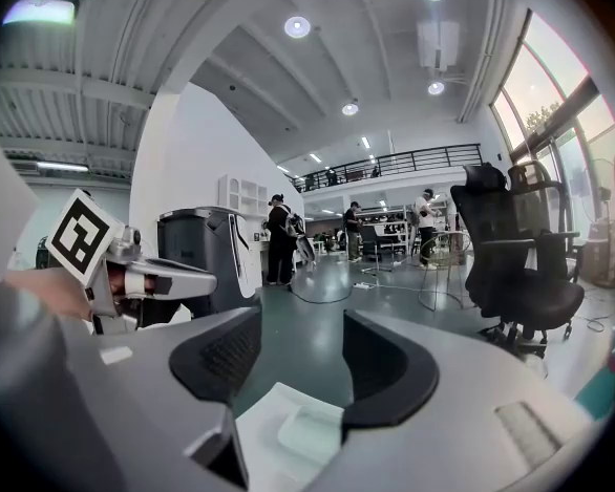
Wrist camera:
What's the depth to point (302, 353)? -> 0.988 metres
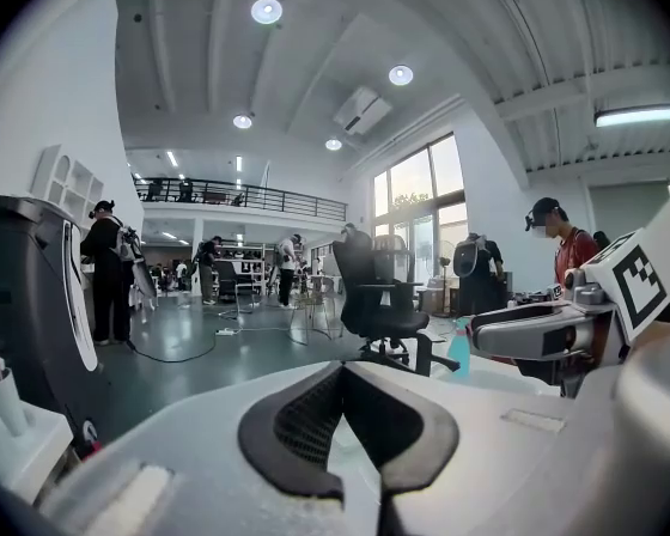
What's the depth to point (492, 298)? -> 2.000 metres
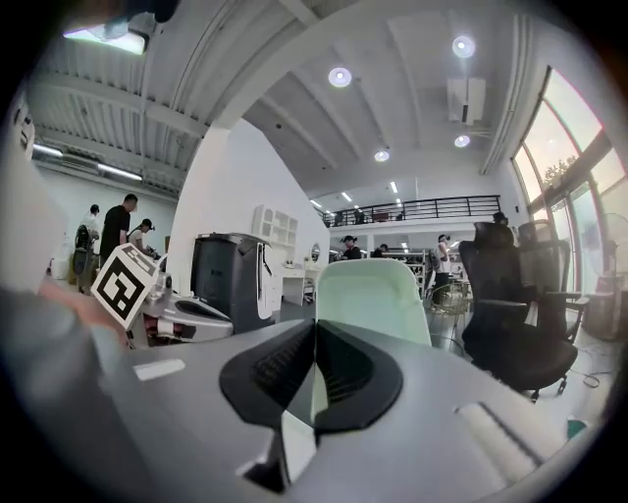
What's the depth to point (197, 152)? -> 1.118 metres
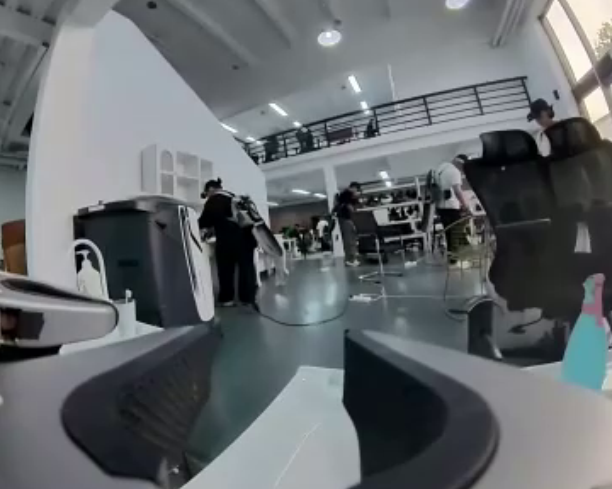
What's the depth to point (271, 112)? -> 7.581 metres
